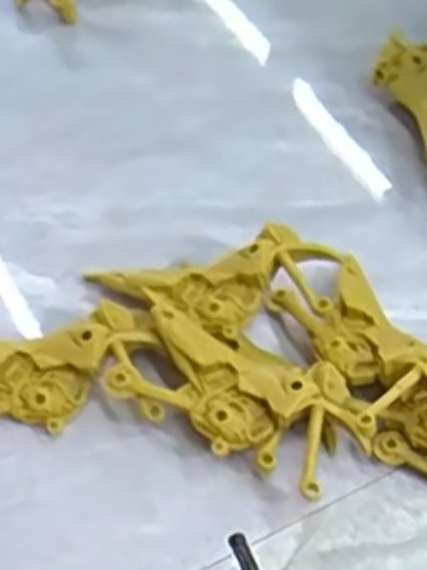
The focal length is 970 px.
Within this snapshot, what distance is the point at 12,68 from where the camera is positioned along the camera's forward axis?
515mm

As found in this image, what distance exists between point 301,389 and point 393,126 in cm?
18.6

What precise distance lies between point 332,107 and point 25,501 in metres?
0.255

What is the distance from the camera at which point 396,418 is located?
1.200 feet

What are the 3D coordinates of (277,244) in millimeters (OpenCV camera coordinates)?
(26, -16, 396)

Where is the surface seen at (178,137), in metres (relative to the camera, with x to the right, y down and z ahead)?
(-0.016, -0.069, 0.477)

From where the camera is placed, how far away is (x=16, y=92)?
502 millimetres

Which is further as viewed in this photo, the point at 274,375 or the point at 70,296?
the point at 70,296

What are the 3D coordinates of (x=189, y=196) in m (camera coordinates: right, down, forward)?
(-0.011, -0.040, 0.453)

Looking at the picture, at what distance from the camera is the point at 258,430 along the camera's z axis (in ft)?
1.187

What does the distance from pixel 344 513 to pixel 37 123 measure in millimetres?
247

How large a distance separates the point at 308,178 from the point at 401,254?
6.0 centimetres

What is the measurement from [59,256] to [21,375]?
72mm

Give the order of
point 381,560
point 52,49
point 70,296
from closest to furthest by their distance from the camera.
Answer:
point 381,560, point 70,296, point 52,49

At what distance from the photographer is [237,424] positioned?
1.183 feet

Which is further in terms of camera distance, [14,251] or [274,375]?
[14,251]

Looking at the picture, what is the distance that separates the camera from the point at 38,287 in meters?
0.421

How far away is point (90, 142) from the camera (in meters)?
0.475

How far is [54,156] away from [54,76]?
2.34 inches

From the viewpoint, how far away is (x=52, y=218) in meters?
0.446

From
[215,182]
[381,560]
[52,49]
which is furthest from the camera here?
[52,49]

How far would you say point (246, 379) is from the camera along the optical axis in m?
0.368
